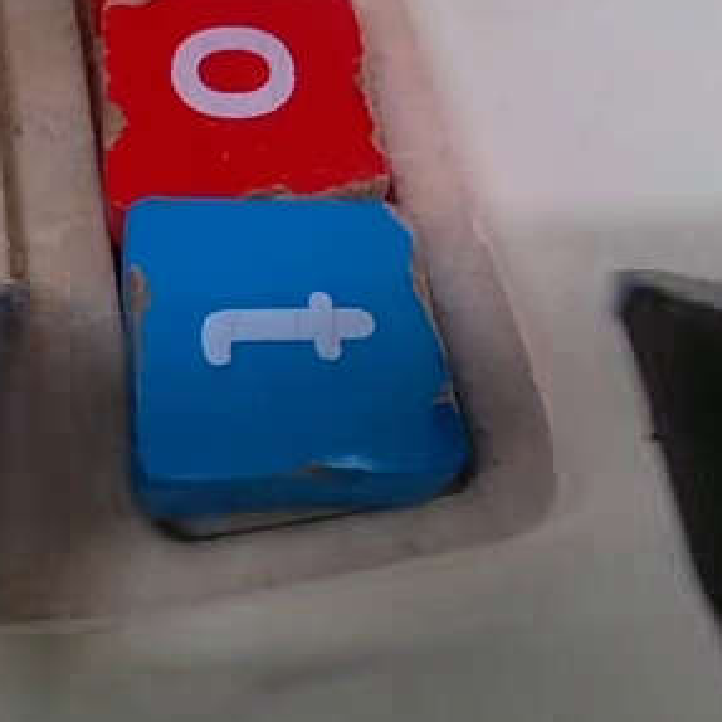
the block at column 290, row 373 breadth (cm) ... 3
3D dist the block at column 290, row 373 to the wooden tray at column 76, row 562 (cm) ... 3
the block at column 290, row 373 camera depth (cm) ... 9
